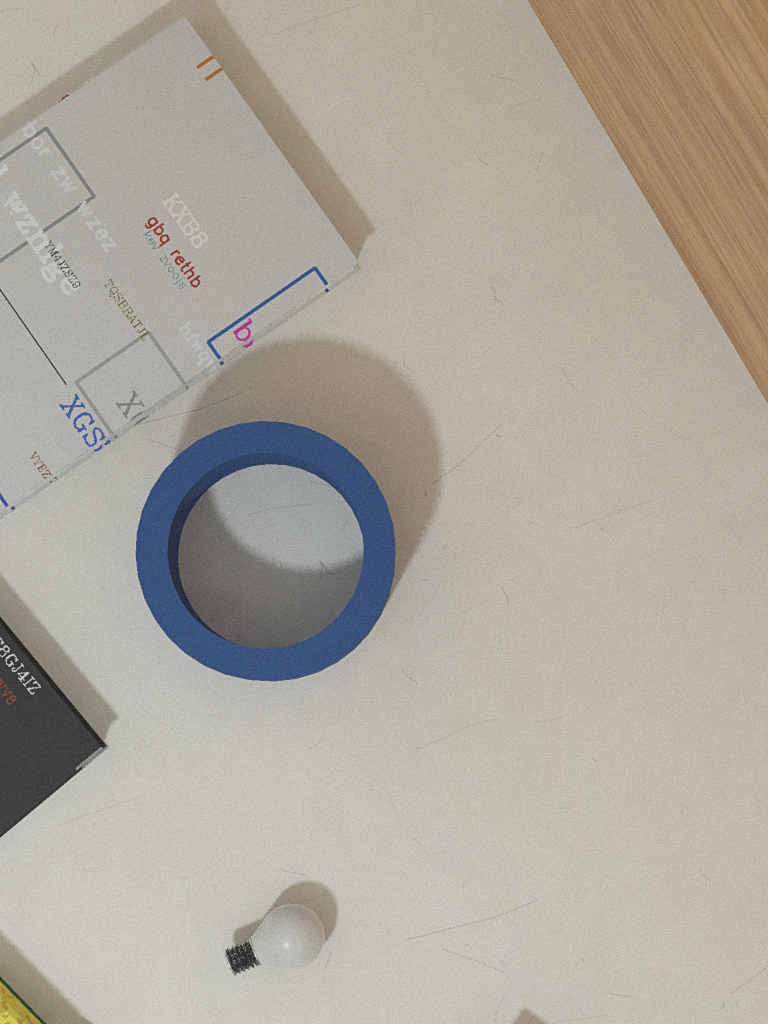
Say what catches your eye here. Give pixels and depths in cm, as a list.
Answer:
- bulb (280, 941): 96.7 cm

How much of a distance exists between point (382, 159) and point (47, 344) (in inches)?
6.19

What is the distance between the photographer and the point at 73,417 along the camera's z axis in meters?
0.99

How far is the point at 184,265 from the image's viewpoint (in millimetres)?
993

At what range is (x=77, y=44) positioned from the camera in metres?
1.02

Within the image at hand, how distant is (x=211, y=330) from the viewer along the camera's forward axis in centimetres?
99.1

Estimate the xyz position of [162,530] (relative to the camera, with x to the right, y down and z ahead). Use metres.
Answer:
(-0.086, 0.007, 0.956)

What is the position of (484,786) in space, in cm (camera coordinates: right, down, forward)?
(4.1, 11.1, 99.6)

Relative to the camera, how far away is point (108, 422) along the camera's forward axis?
98.8 centimetres

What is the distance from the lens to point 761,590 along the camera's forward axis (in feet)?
3.29

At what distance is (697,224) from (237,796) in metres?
0.29

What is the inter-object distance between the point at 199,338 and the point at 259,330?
0.080ft

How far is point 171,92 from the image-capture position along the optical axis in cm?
99.8

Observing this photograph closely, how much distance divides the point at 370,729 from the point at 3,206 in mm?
258

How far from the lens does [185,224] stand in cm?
99.4
